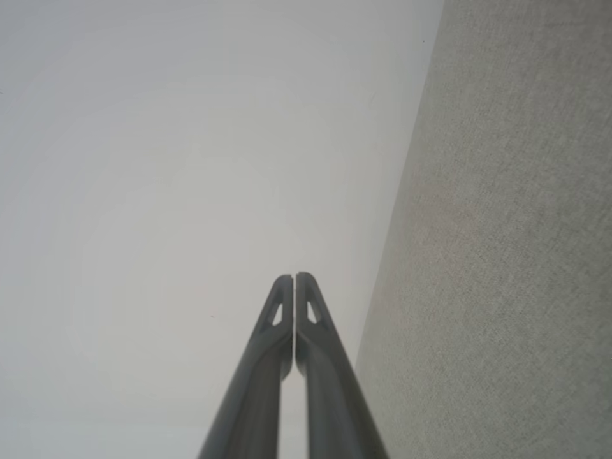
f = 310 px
i need the depth for the point at <604, 197>
A rough figure will do.
0.14 meters
Depth reading at the point at <403, 380>? A rough figure will do.
0.35 meters
what is distance of the point at <575, 89> to the camera
A rough figure will do.
0.15 meters
How far is the point at <493, 211> from me, looking through this camera? A rough figure will do.
0.21 meters
Is it the point at <551, 71> or the point at <601, 206> that's closer to the camera?
The point at <601, 206>
